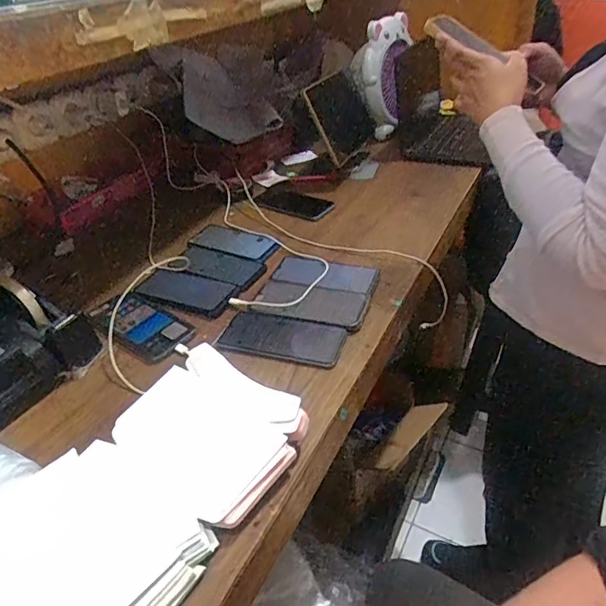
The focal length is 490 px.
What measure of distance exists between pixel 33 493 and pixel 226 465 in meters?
0.18

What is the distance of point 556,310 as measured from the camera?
589mm

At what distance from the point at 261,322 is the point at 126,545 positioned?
0.32 meters

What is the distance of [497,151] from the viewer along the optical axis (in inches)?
23.50

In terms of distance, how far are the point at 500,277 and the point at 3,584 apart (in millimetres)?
643

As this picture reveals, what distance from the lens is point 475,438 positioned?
4.381 ft

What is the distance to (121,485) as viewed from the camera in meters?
0.48

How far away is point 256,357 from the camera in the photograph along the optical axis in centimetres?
63.3

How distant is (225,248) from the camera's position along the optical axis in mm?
848

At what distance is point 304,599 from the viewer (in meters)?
0.78

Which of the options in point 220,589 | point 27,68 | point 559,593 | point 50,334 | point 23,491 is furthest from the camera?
point 27,68

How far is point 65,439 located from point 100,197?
0.49 meters

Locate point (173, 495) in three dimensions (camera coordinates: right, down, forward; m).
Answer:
(-0.124, 0.185, 0.472)

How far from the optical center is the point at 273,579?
31.77 inches

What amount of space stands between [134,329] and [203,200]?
0.34 m

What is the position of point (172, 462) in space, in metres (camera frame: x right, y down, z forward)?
(-0.132, 0.162, 0.501)

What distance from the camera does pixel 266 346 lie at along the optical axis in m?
0.64

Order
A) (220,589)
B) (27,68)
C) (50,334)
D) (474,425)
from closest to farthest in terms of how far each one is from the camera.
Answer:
1. (220,589)
2. (50,334)
3. (27,68)
4. (474,425)

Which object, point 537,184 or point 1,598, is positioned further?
point 537,184

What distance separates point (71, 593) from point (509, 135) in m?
0.61

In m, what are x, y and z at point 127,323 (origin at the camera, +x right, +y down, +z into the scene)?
(-0.247, 0.029, 0.694)

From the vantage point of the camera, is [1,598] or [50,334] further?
[50,334]

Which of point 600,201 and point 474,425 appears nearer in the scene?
point 600,201
